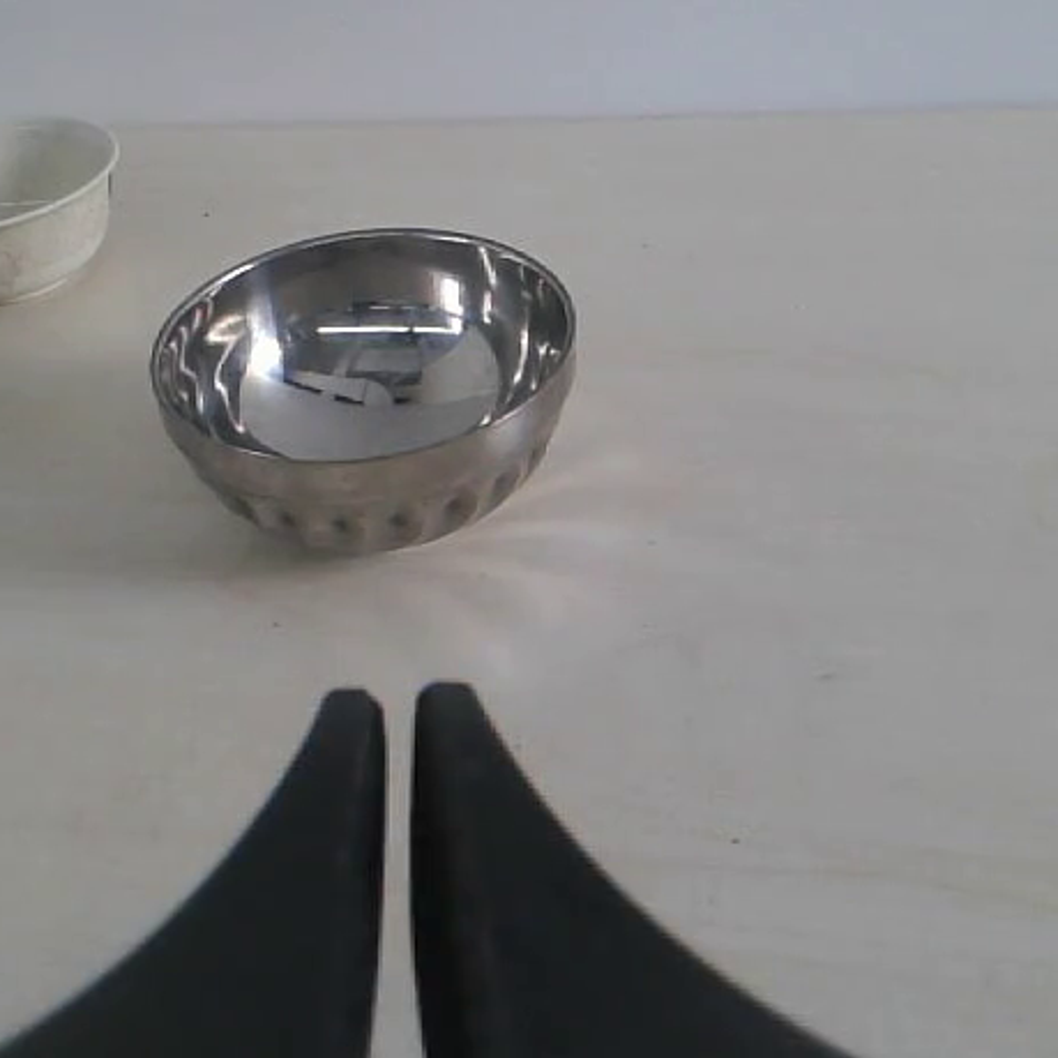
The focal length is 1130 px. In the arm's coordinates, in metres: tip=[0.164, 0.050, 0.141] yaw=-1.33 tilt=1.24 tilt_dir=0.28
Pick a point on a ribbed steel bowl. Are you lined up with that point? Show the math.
Ribbed steel bowl: at (363, 383)
Where the gripper would land if it went straight down: below the image
Gap right in the image ≈ -0.022 m
Gap up in the image ≈ 0.241 m
Image right, in the arm's axes = (cos(yaw), sin(yaw)) = (cos(-1.33), sin(-1.33)) = (0.238, -0.971)
Image up, in the arm's axes = (-sin(yaw), cos(yaw)) = (0.971, 0.238)
Move = gap right × image right + gap up × image up = -0.022 × (0.238, -0.971) + 0.241 × (0.971, 0.238) = (0.229, 0.079) m
Goal = tip + move = (0.164, 0.050) + (0.229, 0.079) = (0.393, 0.129) m
Length of the move = √(0.229² + 0.079²) = 0.242 m
Lined up (within 0.02 m)? 0.242 ≥ 0.02, so no
